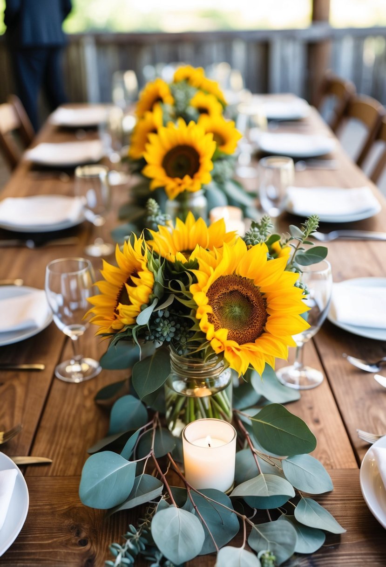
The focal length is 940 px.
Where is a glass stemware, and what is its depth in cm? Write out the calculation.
Pixel: (314, 320)
Endpoints: (296, 389), (323, 259)
Span in the image = √((323 - 296)² + (389 - 259)²) = 133 px
Real span ≈ 20.9 cm
Distance from the camera = focal length × real span / span in the image = 940 × 20.9 / 133 = 147.7 cm
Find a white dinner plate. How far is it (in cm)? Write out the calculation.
Pixel: (66, 153)
Endpoints: (23, 156), (104, 151)
Span in the image = √((104 - 23)² + (156 - 151)²) = 81 px
Real span ≈ 22.6 cm
Distance from the camera = focal length × real span / span in the image = 940 × 22.6 / 81 = 262.3 cm
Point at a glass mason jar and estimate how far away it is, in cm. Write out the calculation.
Pixel: (197, 391)
Endpoints: (169, 428), (221, 359)
Span in the image = √((221 - 169)² + (428 - 359)²) = 86 px
Real span ≈ 12.3 cm
Distance from the camera = focal length × real span / span in the image = 940 × 12.3 / 86 = 134.4 cm
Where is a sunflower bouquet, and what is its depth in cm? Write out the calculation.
Pixel: (201, 308)
Endpoints: (100, 361), (321, 247)
Span in the image = √((321 - 100)² + (361 - 247)²) = 249 px
Real span ≈ 33.4 cm
Distance from the camera = focal length × real span / span in the image = 940 × 33.4 / 249 = 126.1 cm
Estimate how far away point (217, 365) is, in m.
1.325
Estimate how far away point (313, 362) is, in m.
1.578
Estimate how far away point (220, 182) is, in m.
2.066
